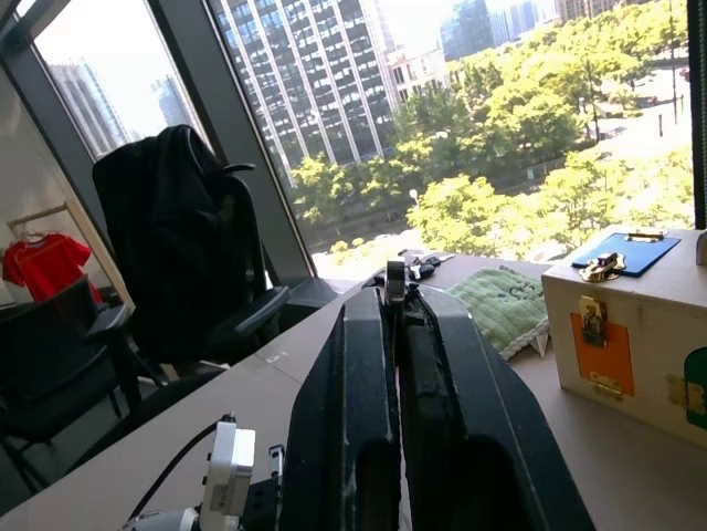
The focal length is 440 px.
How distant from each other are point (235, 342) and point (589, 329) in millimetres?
627

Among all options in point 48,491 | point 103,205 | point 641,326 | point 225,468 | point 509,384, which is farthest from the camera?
point 103,205

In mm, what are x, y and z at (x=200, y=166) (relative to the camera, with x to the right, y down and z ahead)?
(-315, -217, 938)

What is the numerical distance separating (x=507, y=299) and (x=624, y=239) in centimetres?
17.1

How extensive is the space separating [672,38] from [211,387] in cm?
110.1

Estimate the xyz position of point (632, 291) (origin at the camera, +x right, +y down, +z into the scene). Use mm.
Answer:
(212, 18, 324)

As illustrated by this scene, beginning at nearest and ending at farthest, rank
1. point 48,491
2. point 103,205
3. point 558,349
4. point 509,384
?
point 509,384 < point 558,349 < point 48,491 < point 103,205

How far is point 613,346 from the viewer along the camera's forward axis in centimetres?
35.9

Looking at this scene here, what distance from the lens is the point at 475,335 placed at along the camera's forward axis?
0.243ft

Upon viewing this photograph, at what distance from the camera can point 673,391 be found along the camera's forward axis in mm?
331

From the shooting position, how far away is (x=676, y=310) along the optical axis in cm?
30.4

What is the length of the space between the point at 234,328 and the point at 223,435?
0.58 metres

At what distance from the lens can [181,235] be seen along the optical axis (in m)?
0.93

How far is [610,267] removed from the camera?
0.35 metres

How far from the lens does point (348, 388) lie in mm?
64

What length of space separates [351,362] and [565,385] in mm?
418

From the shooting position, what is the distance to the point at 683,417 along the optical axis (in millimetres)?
333

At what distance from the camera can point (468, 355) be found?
69 mm

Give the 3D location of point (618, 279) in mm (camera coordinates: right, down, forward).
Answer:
(212, 9, 342)

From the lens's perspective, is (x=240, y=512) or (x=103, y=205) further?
(x=103, y=205)

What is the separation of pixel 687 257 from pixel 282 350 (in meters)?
0.54

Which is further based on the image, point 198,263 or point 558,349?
point 198,263

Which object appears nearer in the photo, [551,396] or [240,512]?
[240,512]
